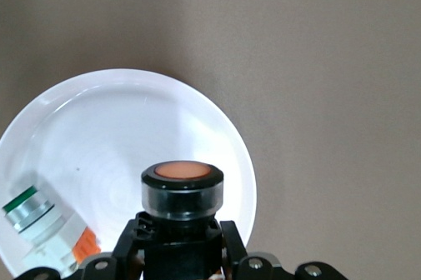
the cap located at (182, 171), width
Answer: approximately 3.3 centimetres
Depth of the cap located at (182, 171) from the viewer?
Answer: approximately 14.3 centimetres
